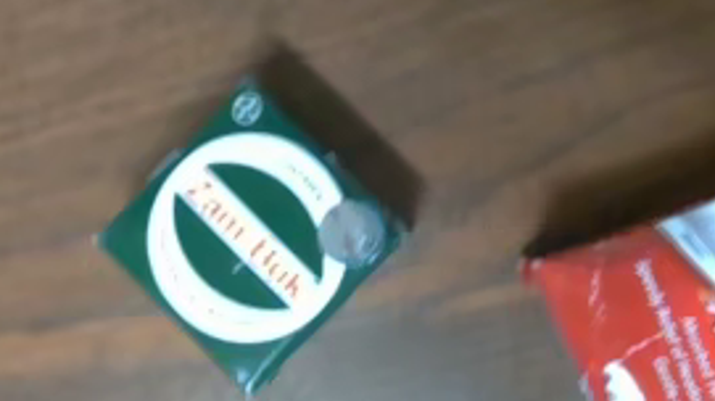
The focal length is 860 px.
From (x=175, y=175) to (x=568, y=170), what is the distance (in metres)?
0.112

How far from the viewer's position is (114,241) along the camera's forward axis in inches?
9.47

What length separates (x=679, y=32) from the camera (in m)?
0.244

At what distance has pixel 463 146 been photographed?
9.94 inches

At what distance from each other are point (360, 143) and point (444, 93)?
29mm

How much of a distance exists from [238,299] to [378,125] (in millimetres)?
67

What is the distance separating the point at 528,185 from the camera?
0.250 metres

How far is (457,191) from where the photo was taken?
253mm

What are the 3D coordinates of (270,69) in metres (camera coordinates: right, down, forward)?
(-0.026, -0.040, 0.261)

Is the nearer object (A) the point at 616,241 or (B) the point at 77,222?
(A) the point at 616,241

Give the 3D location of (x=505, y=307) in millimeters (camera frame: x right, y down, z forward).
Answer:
(43, 31, 250)

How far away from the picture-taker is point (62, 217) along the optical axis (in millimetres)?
271

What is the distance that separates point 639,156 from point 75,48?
0.176 m

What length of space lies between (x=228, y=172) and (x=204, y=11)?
0.195 ft

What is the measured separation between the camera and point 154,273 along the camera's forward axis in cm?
23.7

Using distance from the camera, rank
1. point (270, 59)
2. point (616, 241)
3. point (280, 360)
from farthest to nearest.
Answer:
1. point (270, 59)
2. point (280, 360)
3. point (616, 241)

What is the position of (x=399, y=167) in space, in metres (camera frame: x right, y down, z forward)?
(0.013, -0.010, 0.255)

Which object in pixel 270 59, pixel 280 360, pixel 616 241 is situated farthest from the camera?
pixel 270 59

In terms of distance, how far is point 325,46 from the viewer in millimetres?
259

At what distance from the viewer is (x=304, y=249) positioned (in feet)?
0.761

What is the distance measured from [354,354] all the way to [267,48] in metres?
0.096

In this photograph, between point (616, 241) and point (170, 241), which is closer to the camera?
point (616, 241)

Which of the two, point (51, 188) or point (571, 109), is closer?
point (571, 109)
